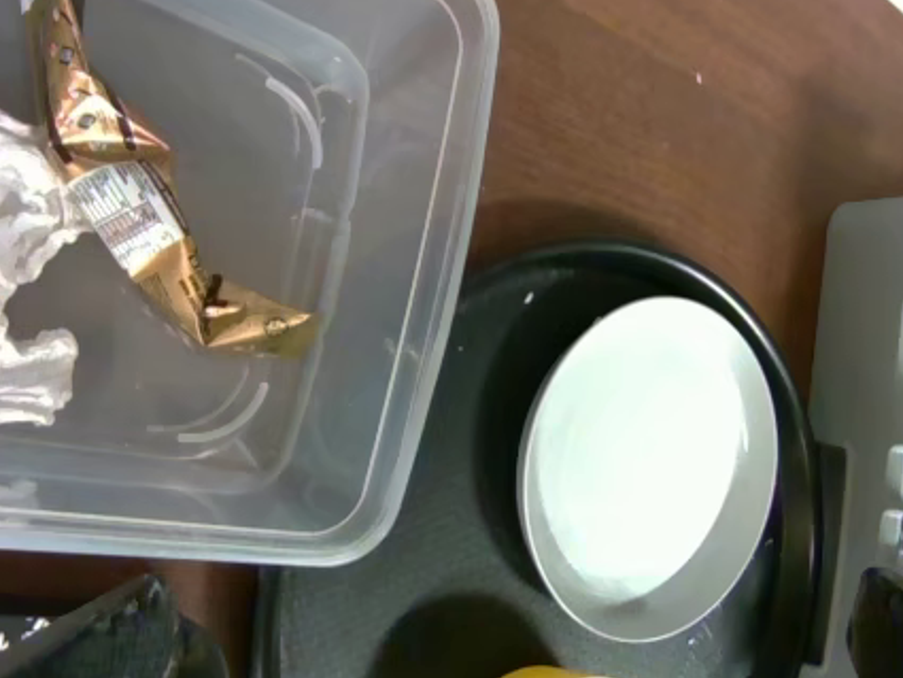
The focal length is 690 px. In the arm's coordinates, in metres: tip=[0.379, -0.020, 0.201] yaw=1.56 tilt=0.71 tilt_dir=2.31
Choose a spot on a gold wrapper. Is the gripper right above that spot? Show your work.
Gold wrapper: pixel (109, 154)
Going straight down, the gripper lands at: (234, 451)
Error right in the picture ≈ -0.046 m
Error up in the picture ≈ 0.101 m
Picture right, in the arm's axes = (cos(yaw), sin(yaw)) = (cos(1.56), sin(1.56)) = (0.011, 1.000)
Picture up, in the arm's axes = (-sin(yaw), cos(yaw)) = (-1.000, 0.011)
Move = error right × picture right + error up × picture up = -0.046 × (0.011, 1.000) + 0.101 × (-1.000, 0.011) = (-0.102, -0.045) m
Goal = tip + move = (0.379, -0.020) + (-0.102, -0.045) = (0.277, -0.065) m
Length of the move = √((-0.102)² + (-0.045)²) = 0.111 m
Lined up (within 0.02 m)? 0.111 ≥ 0.02, so no
